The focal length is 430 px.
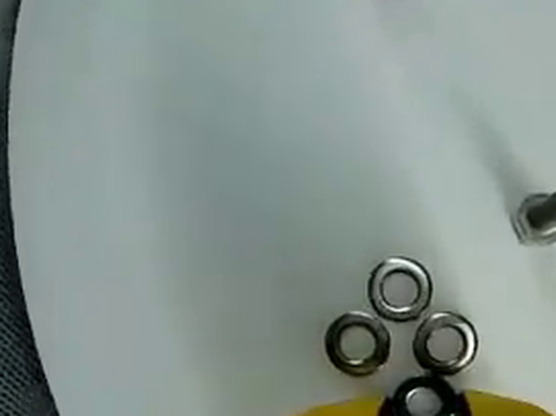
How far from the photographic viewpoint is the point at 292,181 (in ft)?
0.476

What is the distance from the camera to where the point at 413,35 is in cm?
14.5

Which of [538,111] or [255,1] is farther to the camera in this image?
[255,1]

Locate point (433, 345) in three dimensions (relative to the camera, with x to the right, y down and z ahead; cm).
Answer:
(4.6, 4.3, 12.2)

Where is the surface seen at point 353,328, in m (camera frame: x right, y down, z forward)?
(0.023, 0.038, 0.130)

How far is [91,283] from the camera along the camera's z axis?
0.160 m

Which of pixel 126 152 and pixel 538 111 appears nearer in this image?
pixel 538 111

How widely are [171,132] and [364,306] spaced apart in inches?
3.78

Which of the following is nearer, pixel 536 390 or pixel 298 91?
pixel 536 390

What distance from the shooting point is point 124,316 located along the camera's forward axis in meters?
0.153

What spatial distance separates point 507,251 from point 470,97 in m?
0.055

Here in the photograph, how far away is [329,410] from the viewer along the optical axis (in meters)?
0.094

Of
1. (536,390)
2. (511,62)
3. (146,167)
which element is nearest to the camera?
(536,390)

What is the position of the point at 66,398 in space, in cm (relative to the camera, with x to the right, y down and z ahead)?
(-9.5, 7.7, 15.4)

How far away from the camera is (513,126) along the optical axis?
0.128 metres

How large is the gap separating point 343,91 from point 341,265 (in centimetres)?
6.1

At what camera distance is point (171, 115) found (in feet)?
0.539

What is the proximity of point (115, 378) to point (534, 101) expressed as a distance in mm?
185

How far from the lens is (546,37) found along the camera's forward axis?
0.431 ft

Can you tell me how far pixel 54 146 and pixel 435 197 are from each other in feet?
0.542

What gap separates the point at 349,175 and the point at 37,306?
0.145 meters

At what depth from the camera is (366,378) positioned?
0.126 meters

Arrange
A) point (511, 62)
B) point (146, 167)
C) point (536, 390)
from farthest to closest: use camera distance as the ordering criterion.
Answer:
point (146, 167), point (511, 62), point (536, 390)
